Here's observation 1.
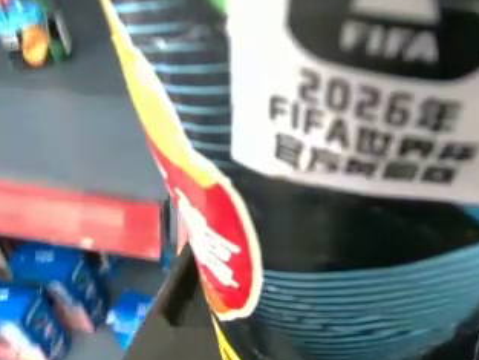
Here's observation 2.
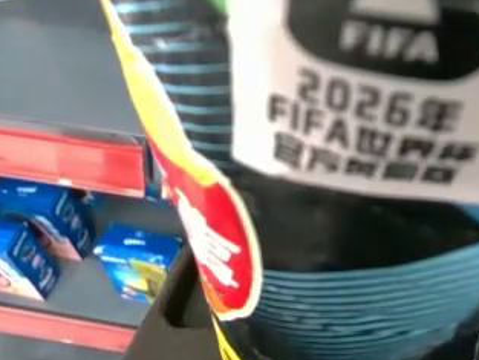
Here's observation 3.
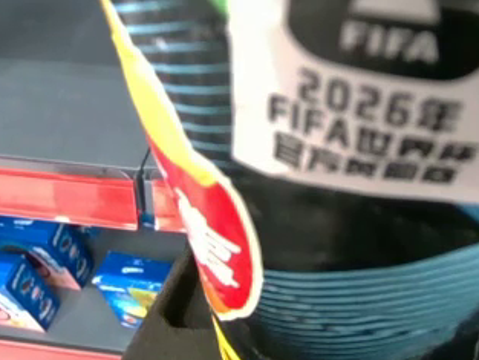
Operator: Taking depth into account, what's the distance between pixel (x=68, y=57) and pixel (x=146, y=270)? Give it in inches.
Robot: That's roughly 11.6 inches.
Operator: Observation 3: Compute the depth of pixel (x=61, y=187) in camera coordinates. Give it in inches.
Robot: Depth: 16.6 inches.
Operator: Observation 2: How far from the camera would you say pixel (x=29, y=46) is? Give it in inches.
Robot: The camera is 19.2 inches from pixel (x=29, y=46).
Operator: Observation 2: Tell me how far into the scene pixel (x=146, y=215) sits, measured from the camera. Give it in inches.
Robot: It's about 29.8 inches away.
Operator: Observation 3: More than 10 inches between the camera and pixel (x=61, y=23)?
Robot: Yes.
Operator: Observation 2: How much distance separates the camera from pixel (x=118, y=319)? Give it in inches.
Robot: That's 28.1 inches.
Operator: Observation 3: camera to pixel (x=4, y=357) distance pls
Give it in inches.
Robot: 30.2 inches.
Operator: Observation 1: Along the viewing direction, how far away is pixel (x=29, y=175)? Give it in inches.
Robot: About 17.5 inches from the camera.
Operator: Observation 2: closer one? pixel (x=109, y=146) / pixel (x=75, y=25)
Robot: Pixel (x=109, y=146) is nearer the lens.
